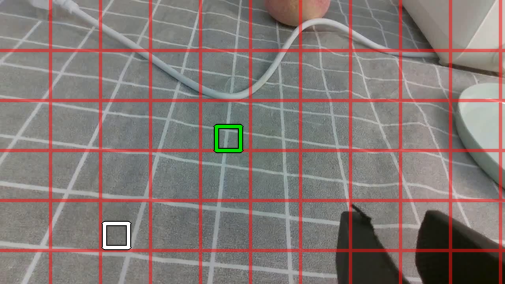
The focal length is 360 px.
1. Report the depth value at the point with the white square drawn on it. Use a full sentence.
The z-distance from the camera to the point with the white square drawn on it is 19.8 centimetres.
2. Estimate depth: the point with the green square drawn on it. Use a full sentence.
The distance between the lens and the point with the green square drawn on it is 27.1 centimetres.
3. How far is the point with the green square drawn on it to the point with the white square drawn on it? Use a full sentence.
Between the point with the green square drawn on it and the point with the white square drawn on it, the distance is 10.8 centimetres.
